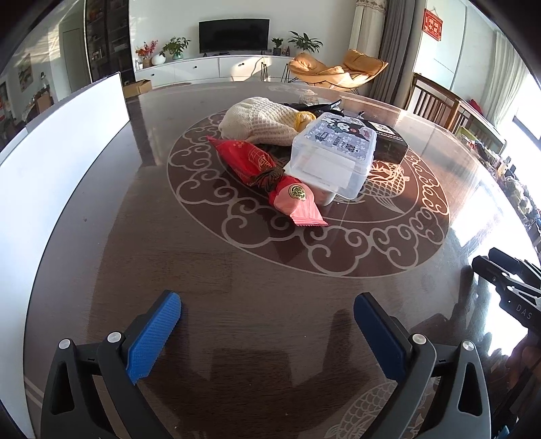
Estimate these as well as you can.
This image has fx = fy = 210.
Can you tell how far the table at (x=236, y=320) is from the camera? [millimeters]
111 millimeters
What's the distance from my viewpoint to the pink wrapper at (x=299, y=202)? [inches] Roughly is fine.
5 inches
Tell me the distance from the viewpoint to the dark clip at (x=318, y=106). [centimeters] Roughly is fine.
21 centimeters
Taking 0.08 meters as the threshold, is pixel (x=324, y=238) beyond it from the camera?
Yes
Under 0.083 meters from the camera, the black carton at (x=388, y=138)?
No
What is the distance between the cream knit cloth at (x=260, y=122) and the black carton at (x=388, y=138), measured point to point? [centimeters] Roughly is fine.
16 centimeters
